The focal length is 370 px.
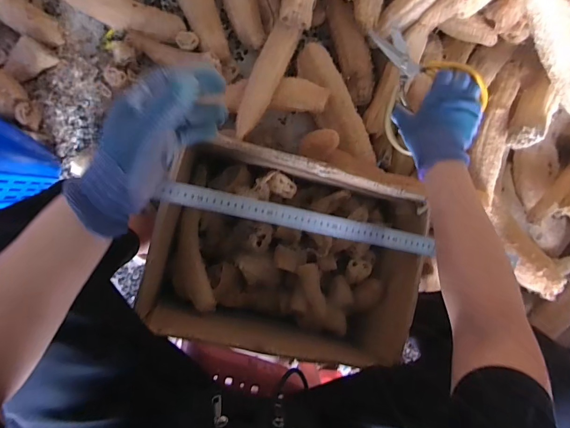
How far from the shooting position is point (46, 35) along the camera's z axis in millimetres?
746

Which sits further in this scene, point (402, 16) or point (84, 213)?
point (402, 16)

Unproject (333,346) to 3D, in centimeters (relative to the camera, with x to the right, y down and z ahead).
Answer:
(8.5, 23.1, 65.3)

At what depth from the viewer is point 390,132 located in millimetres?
550

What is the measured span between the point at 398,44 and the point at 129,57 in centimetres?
52.5

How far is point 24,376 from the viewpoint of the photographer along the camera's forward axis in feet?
1.073

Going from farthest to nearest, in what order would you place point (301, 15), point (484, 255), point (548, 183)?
point (548, 183)
point (301, 15)
point (484, 255)

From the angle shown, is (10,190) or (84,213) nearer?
(84,213)

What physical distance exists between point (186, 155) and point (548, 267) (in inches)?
27.64

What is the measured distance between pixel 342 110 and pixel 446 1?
280 mm

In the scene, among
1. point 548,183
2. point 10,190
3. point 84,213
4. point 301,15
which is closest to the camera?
point 84,213

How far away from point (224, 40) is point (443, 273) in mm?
639

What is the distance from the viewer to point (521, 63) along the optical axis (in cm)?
88.3

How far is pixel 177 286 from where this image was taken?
0.641 metres

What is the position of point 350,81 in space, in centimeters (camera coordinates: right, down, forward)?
(14.3, -28.7, 81.1)

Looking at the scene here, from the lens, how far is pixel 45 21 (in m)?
0.734

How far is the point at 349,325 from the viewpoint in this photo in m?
0.696

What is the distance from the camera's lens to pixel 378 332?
0.638 m

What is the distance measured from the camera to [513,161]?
2.916ft

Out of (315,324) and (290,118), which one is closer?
(315,324)

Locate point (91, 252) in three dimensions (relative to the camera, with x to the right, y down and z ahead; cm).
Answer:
(-16.7, 3.3, 32.2)

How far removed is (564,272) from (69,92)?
1121 millimetres

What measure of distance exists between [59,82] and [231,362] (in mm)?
643
